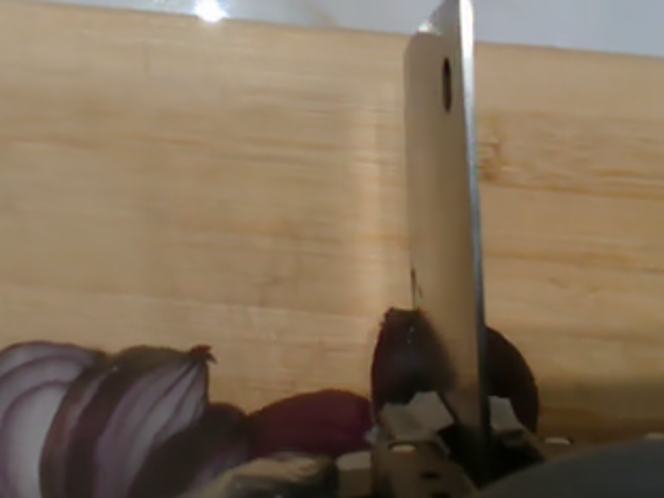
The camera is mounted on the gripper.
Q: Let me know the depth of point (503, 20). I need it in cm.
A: approx. 28.2 centimeters
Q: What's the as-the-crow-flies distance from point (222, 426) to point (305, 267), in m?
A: approx. 0.048 meters
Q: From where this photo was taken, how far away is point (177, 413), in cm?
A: approx. 24.0 centimeters
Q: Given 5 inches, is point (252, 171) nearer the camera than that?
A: nope
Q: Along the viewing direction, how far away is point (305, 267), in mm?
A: approx. 264 millimeters
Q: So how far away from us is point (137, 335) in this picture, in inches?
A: approx. 10.3 inches
